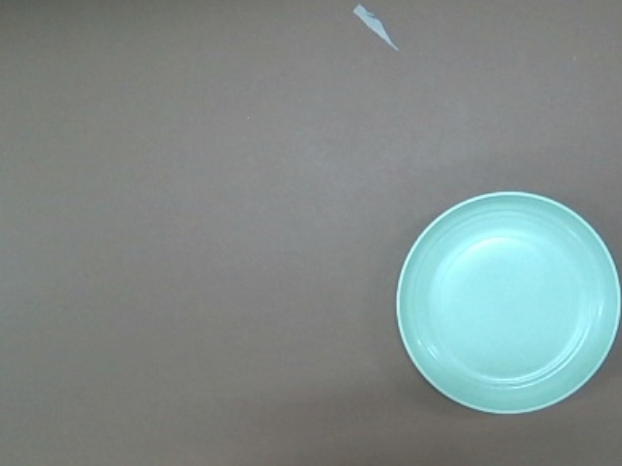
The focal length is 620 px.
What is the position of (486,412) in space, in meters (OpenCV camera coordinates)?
(0.163, 0.168, 0.547)

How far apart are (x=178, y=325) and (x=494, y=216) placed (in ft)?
1.019

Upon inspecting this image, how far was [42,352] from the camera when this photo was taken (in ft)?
2.011

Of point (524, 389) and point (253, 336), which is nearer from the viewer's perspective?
point (524, 389)

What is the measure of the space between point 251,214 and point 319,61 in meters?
0.153

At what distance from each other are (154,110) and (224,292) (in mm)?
180

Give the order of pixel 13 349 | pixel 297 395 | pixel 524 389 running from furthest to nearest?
pixel 13 349 → pixel 297 395 → pixel 524 389

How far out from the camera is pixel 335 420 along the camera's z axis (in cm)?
56.8

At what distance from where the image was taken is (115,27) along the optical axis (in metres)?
0.608

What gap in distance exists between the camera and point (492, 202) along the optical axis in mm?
533

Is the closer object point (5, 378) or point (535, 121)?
point (535, 121)

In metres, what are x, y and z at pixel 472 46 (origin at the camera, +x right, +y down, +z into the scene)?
(0.146, -0.168, 0.558)

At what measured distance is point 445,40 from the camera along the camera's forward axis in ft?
1.842

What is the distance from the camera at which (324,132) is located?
1.891 ft

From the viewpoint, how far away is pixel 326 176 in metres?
0.575

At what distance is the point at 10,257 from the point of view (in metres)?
0.620

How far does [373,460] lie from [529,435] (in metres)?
0.148

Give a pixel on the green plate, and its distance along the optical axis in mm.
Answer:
[506, 303], 541 mm
